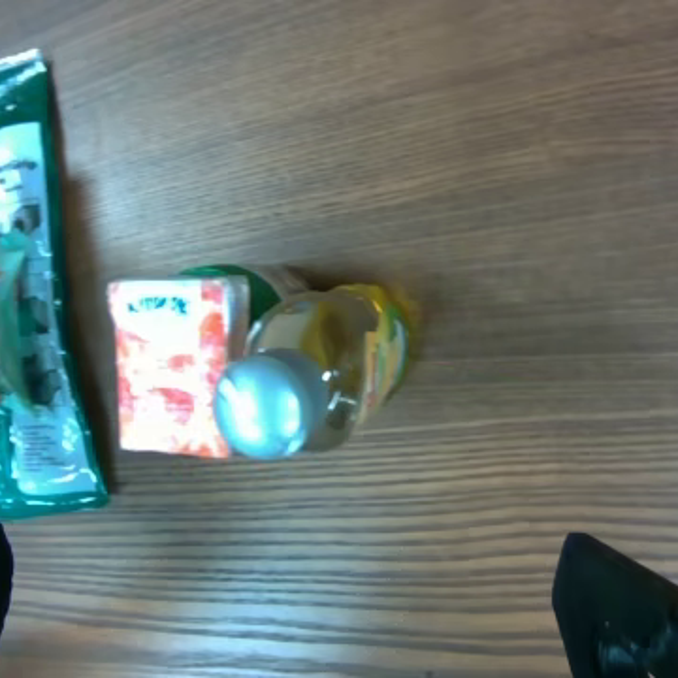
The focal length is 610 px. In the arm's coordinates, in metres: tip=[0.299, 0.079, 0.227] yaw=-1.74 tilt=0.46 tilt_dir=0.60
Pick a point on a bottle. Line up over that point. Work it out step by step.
Bottle: at (315, 377)
Spot straight below the gripper: (433, 359)
Gap right in the picture ~ -0.022 m
Gap up in the picture ~ 0.014 m, ignoring height (the point only appears below the landing spot because of the viewpoint)
Picture right, in the arm's axes = (cos(yaw), sin(yaw)) = (cos(-1.74), sin(-1.74)) = (-0.168, -0.986)
Picture up, in the arm's axes = (-sin(yaw), cos(yaw)) = (0.986, -0.168)
Move = gap right * picture right + gap up * picture up = -0.022 * (-0.168, -0.986) + 0.014 * (0.986, -0.168) = (0.018, 0.019) m
Target = tip + move = (0.299, 0.079) + (0.018, 0.019) = (0.317, 0.098) m
Length of the move = sqrt(0.018**2 + 0.019**2) = 0.026 m
Lined up before the move (within 0.02 m)? 0.026 >= 0.02, so no
